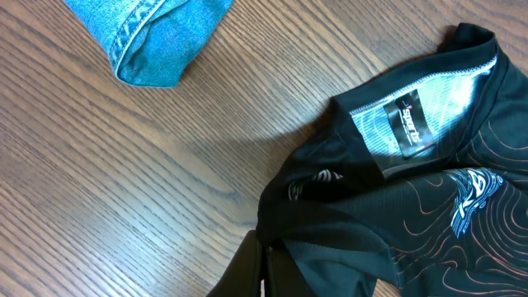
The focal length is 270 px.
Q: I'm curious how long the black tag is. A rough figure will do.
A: About 0.05 m
